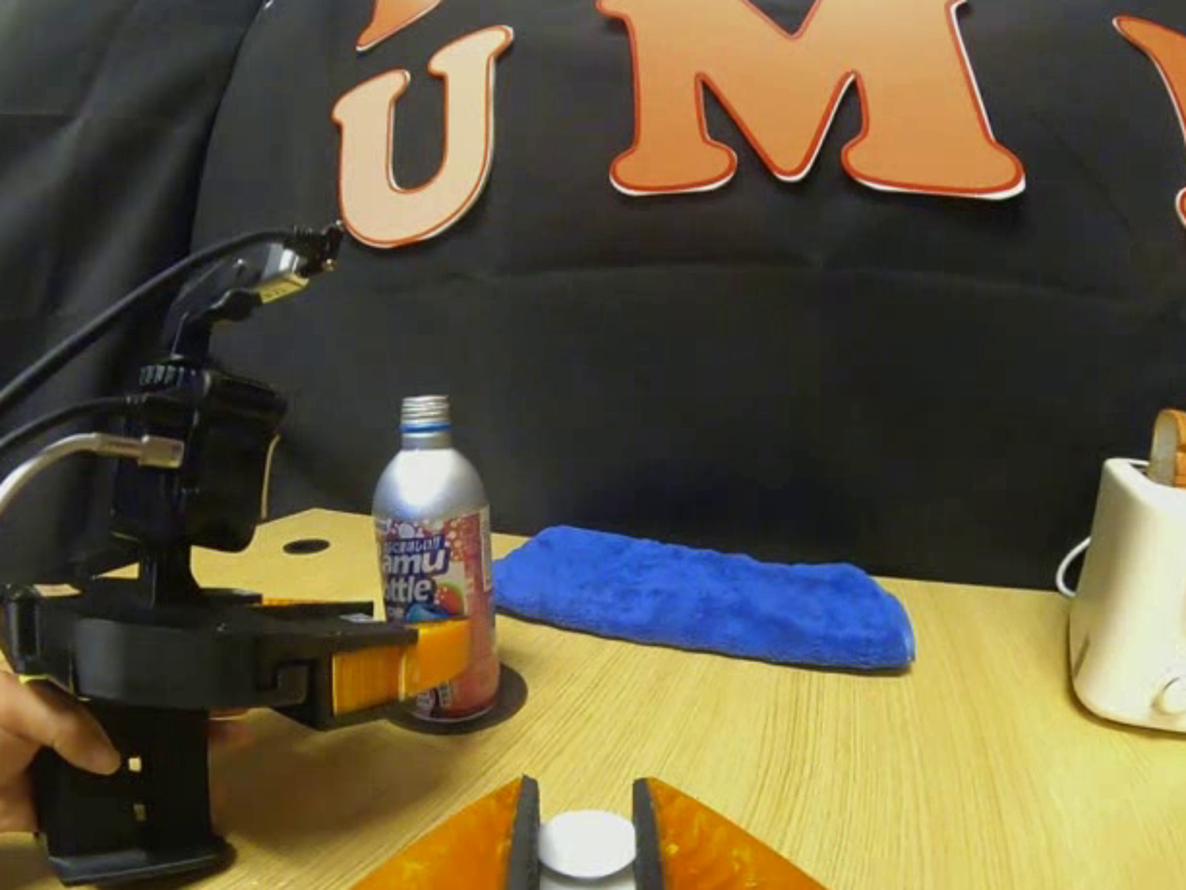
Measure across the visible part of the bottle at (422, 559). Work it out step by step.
Real span ~ 5.6 cm
Edges: (379, 564), (491, 553)
Apparent span = sqrt((491 - 379)**2 + (564 - 553)**2) = 113 px
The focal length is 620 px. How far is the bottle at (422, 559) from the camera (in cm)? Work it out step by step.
Distance = focal length * real span / apparent span = 620 * 5.6 / 113 = 30.7 cm
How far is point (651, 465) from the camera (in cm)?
55.9
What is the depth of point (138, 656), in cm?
13.4
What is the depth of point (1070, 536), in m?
0.400
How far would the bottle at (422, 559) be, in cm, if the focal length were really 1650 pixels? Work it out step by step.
Distance = focal length * real span / apparent span = 1650 * 5.6 / 113 = 81.8 cm
